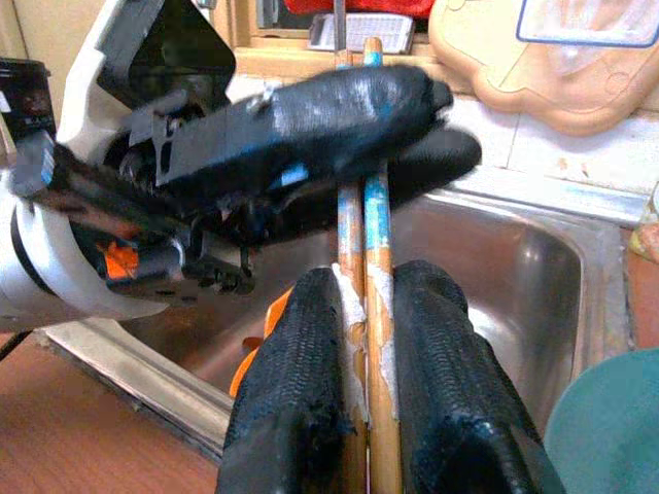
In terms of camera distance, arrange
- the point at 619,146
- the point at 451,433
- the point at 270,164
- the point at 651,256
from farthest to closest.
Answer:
1. the point at 619,146
2. the point at 651,256
3. the point at 270,164
4. the point at 451,433

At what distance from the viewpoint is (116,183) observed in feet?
0.333

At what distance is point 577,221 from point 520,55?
206 mm

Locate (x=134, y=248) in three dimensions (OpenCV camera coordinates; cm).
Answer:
(-5.6, 0.2, 12.0)

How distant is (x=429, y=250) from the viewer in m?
0.534

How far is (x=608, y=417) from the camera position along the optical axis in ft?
0.629

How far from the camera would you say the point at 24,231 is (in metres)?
0.126

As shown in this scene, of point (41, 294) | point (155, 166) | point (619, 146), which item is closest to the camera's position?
point (155, 166)

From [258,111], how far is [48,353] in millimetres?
256

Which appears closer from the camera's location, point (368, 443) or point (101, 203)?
point (368, 443)

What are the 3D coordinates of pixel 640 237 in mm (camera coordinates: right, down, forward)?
(299, -5, 395)

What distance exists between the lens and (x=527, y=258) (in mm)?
446

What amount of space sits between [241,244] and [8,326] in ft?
0.345

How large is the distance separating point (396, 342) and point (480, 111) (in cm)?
52.9

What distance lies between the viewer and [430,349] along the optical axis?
68 mm

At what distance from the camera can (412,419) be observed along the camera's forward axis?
0.215ft

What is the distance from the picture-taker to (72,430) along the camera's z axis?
0.213 metres

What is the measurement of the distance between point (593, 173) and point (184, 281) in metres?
0.522

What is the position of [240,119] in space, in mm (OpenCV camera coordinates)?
(-21, -29, 97)

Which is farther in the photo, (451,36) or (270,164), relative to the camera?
(451,36)

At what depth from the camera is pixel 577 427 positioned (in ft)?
0.597

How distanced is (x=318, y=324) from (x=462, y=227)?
461 mm

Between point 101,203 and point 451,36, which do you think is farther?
point 451,36
